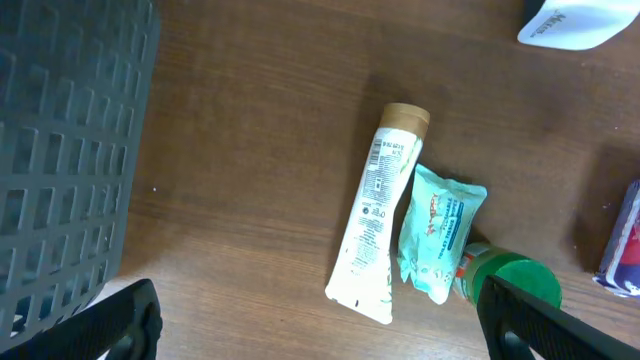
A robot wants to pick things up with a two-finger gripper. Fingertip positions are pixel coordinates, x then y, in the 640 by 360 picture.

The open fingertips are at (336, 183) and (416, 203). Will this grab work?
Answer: No

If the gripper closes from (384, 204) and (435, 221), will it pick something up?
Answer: No

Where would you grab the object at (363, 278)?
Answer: [[344, 198], [399, 214]]

